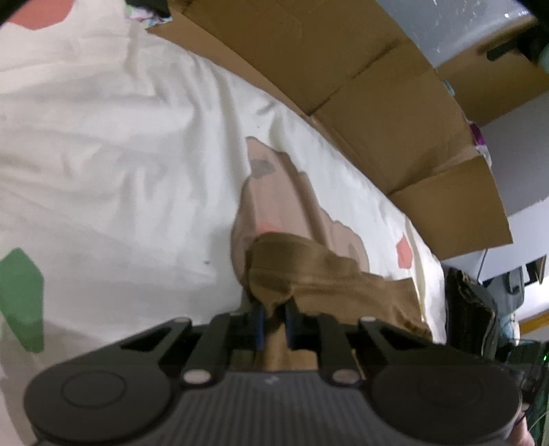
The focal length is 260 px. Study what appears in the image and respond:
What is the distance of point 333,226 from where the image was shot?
0.866 ft

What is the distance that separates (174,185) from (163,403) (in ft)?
0.47

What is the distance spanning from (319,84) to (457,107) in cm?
22.3

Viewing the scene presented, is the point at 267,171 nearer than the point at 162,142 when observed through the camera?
No

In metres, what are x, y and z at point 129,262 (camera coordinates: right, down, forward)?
(-0.079, 0.012, 0.127)

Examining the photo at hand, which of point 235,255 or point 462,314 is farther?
point 462,314

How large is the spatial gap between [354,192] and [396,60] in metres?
0.22

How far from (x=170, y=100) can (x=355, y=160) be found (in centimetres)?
31.8

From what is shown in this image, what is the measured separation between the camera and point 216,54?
0.907 feet

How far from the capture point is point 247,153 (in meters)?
0.21

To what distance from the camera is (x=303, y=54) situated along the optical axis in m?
0.31

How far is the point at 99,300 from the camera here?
109mm

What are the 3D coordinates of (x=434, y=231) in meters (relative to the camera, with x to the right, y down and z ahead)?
(0.325, -0.020, 0.433)

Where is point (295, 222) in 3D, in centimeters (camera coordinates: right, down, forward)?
(2.2, -1.7, 22.6)

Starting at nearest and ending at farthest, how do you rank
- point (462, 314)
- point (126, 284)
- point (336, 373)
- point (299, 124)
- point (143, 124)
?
point (336, 373) < point (126, 284) < point (143, 124) < point (299, 124) < point (462, 314)

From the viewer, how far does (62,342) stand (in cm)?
8.7

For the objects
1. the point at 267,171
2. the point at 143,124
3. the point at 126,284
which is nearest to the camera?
the point at 126,284

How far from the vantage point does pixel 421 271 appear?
0.38 meters

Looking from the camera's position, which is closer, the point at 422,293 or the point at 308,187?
the point at 308,187

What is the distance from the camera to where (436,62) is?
0.918ft

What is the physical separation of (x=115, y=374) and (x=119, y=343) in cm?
1.8

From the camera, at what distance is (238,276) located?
0.17 meters

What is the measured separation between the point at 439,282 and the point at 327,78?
0.43m
